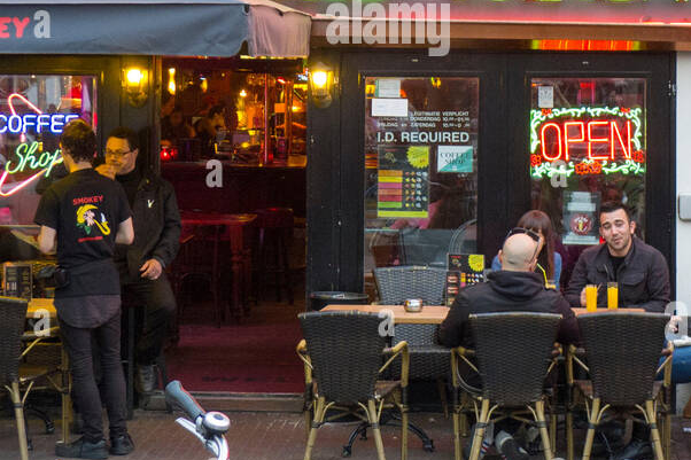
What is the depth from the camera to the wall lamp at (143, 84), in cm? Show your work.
Edge pixels: (140, 66), (140, 108)
Real size parallel to the image plane ≈ 31.1 cm
Apparent size = 108 − 66 = 42 px
Focal length ≈ 1400 px
Distance = focal length × real size / apparent size = 1400 × 31.1 / 42 = 1036.7 cm
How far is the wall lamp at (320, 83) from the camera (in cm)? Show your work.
Edge pixels: (321, 64), (321, 108)
Real size parallel to the image plane ≈ 32.5 cm
Apparent size = 108 − 64 = 44 px
Distance = focal length × real size / apparent size = 1400 × 32.5 / 44 = 1034.1 cm
